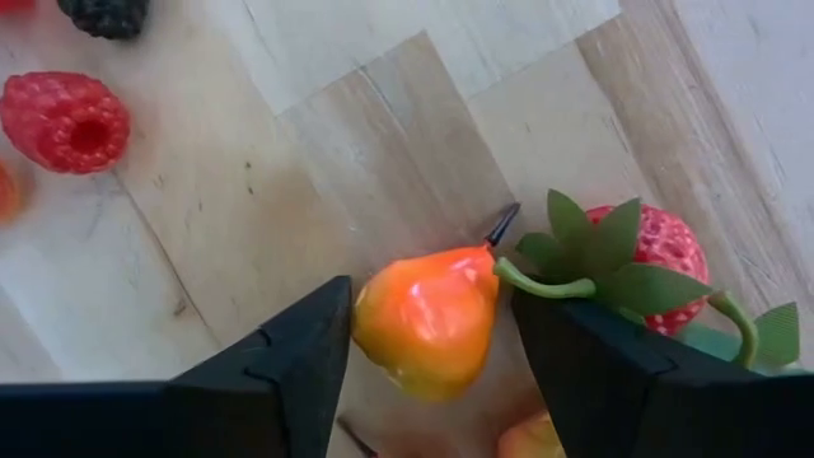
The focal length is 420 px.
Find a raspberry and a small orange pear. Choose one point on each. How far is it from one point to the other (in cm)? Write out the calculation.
Raspberry: pixel (64, 121), depth ≈ 8.9 cm
Small orange pear: pixel (426, 317), depth ≈ 8.8 cm
Difference in the image plane ≈ 8.9 cm
Depth difference = 8.9 − 8.8 = 0.1 cm
Total distance = √(difference in the image plane² + depth difference²) = √(8.9² + 0.1²) = 8.9 cm
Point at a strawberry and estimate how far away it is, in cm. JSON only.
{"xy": [655, 260], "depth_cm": 8.3}
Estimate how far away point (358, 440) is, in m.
0.118
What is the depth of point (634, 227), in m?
0.083
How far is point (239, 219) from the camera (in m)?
0.109
